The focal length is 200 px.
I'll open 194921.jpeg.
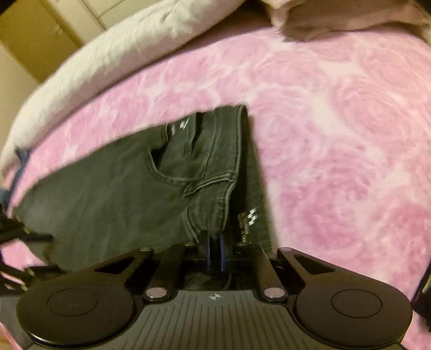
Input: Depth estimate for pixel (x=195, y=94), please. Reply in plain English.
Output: Pixel (x=195, y=94) has a depth from the camera of 34 cm.
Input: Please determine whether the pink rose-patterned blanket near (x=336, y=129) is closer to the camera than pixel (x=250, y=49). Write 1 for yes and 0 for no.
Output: 1
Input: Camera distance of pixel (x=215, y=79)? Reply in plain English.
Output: The range from the camera to pixel (x=215, y=79) is 34 cm.
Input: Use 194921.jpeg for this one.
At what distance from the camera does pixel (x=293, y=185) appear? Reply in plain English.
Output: Seen from the camera, pixel (x=293, y=185) lies at a depth of 21 cm.
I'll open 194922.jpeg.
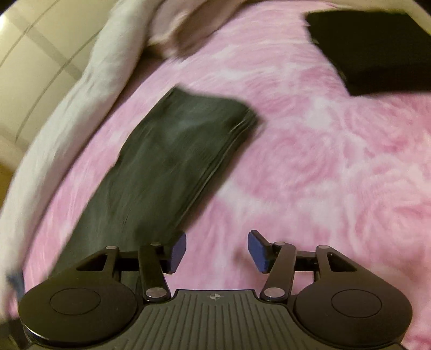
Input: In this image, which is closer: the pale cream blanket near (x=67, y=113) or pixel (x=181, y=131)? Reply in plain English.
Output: Of the pale cream blanket near (x=67, y=113) and pixel (x=181, y=131), the camera is closer to pixel (x=181, y=131).
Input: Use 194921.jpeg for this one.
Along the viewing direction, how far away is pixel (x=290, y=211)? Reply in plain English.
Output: Pixel (x=290, y=211) appears at a camera distance of 20 cm.
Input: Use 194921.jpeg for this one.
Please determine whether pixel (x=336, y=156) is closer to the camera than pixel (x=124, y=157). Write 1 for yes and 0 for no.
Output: 1
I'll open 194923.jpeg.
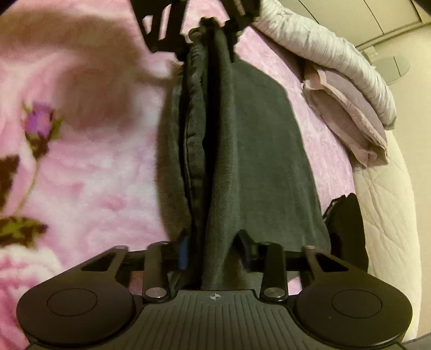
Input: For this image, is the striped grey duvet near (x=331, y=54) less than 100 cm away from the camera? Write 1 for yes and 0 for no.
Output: 1
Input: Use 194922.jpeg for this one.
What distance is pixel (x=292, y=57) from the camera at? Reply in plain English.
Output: Pixel (x=292, y=57) appears at a camera distance of 33 cm.
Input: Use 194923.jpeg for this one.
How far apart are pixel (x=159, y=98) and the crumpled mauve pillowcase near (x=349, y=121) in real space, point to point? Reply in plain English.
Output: Between pixel (x=159, y=98) and the crumpled mauve pillowcase near (x=349, y=121), the distance is 66 cm.
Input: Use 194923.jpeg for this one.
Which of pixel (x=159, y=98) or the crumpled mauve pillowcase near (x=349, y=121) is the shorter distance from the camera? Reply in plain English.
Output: Between pixel (x=159, y=98) and the crumpled mauve pillowcase near (x=349, y=121), the lens is nearest to pixel (x=159, y=98).
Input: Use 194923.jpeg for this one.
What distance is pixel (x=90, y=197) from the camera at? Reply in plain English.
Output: The distance between the lens and pixel (x=90, y=197) is 13 cm.
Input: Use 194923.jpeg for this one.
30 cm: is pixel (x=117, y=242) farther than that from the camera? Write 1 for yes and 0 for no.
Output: 0
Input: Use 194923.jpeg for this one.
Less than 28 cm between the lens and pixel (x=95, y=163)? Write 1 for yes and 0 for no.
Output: 1
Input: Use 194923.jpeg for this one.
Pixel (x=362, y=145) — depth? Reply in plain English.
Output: Measured from the camera, pixel (x=362, y=145) is 61 cm away.
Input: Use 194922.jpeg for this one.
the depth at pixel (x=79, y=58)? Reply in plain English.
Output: The range from the camera to pixel (x=79, y=58) is 113 cm.
